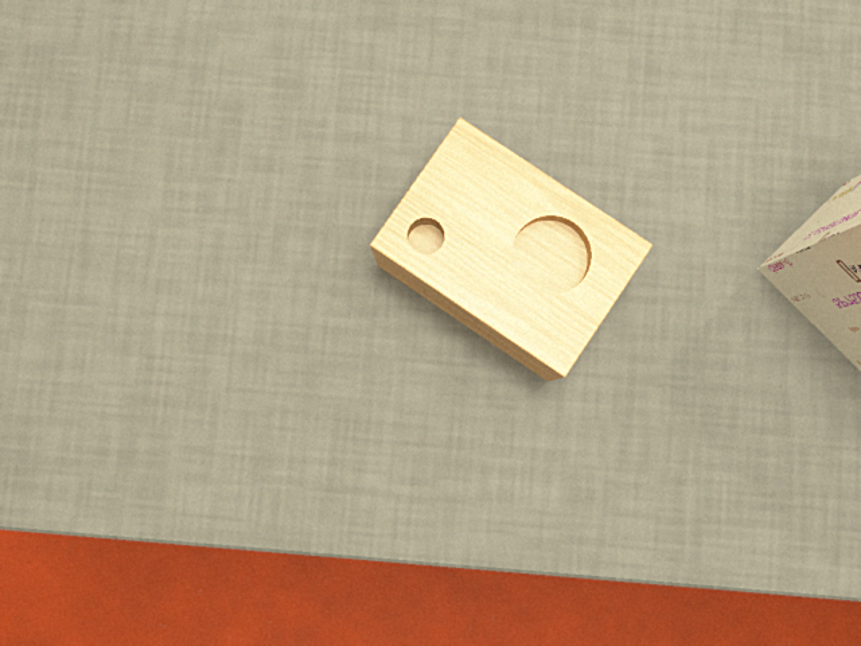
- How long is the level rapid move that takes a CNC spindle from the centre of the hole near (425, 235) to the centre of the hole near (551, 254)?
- 2.3 inches.
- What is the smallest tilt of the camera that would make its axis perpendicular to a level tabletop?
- 6 degrees.
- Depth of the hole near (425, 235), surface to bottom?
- 0.6 inches.
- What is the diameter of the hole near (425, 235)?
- 0.7 inches.
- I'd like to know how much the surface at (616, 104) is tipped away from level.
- 0 degrees.
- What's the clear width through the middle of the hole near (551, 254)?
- 1.5 inches.
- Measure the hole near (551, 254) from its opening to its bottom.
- 0.4 inches.
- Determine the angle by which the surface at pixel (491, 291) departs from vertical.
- 90 degrees.
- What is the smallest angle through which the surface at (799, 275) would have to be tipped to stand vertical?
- 0 degrees.
